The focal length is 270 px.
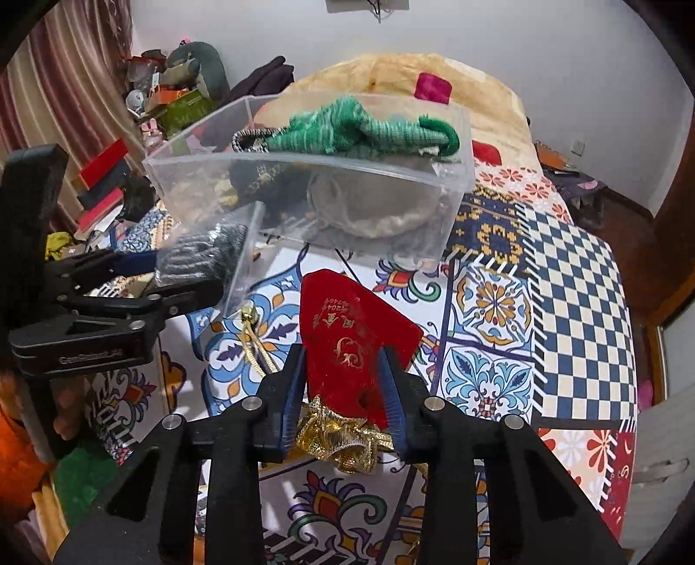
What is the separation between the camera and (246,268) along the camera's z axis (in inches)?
6.82

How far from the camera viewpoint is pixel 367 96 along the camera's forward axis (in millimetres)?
217

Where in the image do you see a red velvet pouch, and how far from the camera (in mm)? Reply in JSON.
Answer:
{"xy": [352, 322], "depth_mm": 116}

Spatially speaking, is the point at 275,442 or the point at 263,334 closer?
the point at 275,442

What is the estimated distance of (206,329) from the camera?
160mm

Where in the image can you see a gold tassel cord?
(251, 356)

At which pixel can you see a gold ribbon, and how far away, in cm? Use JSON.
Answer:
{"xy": [339, 439], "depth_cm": 9.5}

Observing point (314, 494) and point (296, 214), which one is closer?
point (314, 494)

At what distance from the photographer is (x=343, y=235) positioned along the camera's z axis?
175 mm

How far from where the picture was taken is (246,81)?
0.69 m

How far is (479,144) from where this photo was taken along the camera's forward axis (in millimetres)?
398

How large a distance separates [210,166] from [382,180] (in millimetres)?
119

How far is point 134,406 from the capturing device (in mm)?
127

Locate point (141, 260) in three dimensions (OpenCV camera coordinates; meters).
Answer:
(-0.153, -0.021, 0.166)

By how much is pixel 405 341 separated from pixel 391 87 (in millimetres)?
623

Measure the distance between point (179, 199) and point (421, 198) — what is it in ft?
0.67

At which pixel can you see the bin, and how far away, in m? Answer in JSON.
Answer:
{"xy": [452, 217], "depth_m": 0.130}

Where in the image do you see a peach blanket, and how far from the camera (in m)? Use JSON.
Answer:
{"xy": [478, 86], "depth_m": 0.455}

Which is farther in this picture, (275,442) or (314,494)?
(314,494)

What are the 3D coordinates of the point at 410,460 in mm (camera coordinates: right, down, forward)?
(20, 49, 62)

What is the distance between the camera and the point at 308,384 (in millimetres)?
109

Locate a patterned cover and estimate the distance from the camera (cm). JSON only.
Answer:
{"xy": [565, 277], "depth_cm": 16.2}

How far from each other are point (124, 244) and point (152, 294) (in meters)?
0.19
